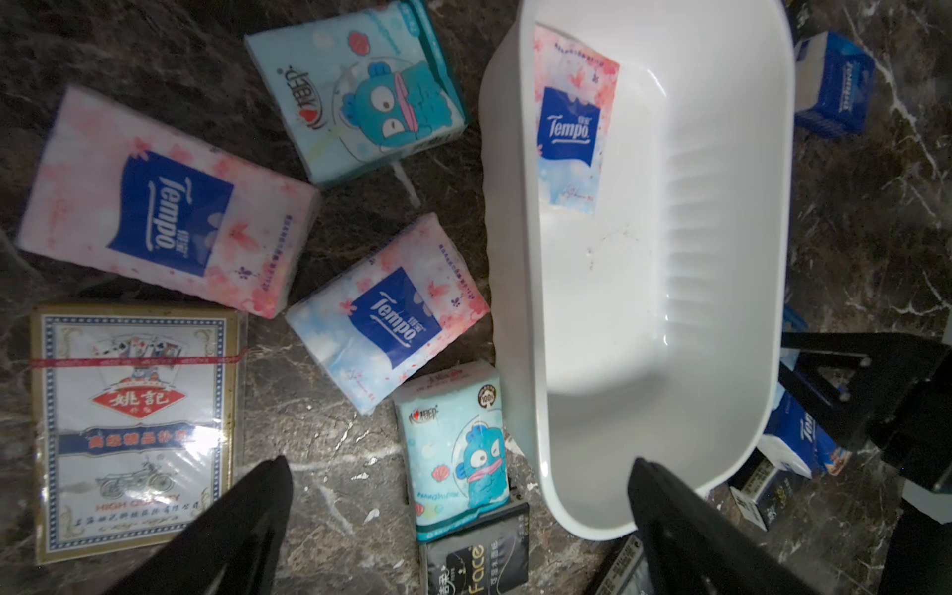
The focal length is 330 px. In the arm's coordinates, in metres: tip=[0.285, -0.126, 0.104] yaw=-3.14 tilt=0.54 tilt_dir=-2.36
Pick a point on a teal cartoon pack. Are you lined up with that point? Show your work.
Teal cartoon pack: at (457, 449)
Spot straight below the gripper: (412, 393)
Error right in the image ≈ 0.021 m
Error up in the image ≈ -0.028 m
Image right, in the arm's axes = (cos(yaw), sin(yaw)) = (cos(-3.14), sin(-3.14)) = (-1.000, -0.002)
Image up, in the arm's axes = (-sin(yaw), cos(yaw)) = (0.002, -1.000)
Move = error right × image right + error up × image up = 0.021 × (-1.000, -0.002) + (-0.028) × (0.002, -1.000) = (-0.021, 0.028) m
New position = tip + move = (0.285, -0.126) + (-0.021, 0.028) = (0.264, -0.098) m
Distance to move = √((-0.021)² + 0.028²) = 0.035 m
Lined up (within 0.02 m)? 0.035 ≥ 0.02, so no
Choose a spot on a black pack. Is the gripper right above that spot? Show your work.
Black pack: at (476, 556)
Spot straight below the gripper: (412, 393)
Error right in the image ≈ 0.035 m
Error up in the image ≈ -0.093 m
Image right, in the arm's axes = (cos(yaw), sin(yaw)) = (cos(-3.14), sin(-3.14)) = (-1.000, -0.002)
Image up, in the arm's axes = (-sin(yaw), cos(yaw)) = (0.002, -1.000)
Move = error right × image right + error up × image up = 0.035 × (-1.000, -0.002) + (-0.093) × (0.002, -1.000) = (-0.035, 0.093) m
New position = tip + move = (0.285, -0.126) + (-0.035, 0.093) = (0.250, -0.033) m
Distance to move = √((-0.035)² + 0.093²) = 0.099 m
Lined up (within 0.02 m)? 0.099 ≥ 0.02, so no
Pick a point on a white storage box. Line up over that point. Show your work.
White storage box: at (670, 309)
Spot straight below the gripper: (412, 393)
Error right in the image ≈ 0.188 m
Error up in the image ≈ 0.023 m
Image right, in the arm's axes = (cos(yaw), sin(yaw)) = (cos(-3.14), sin(-3.14)) = (-1.000, -0.002)
Image up, in the arm's axes = (-sin(yaw), cos(yaw)) = (0.002, -1.000)
Move = error right × image right + error up × image up = 0.188 × (-1.000, -0.002) + 0.023 × (0.002, -1.000) = (-0.188, -0.023) m
New position = tip + move = (0.285, -0.126) + (-0.188, -0.023) = (0.097, -0.149) m
Distance to move = √((-0.188)² + (-0.023)²) = 0.189 m
Lined up before moving (within 0.02 m)? 0.189 ≥ 0.02, so no
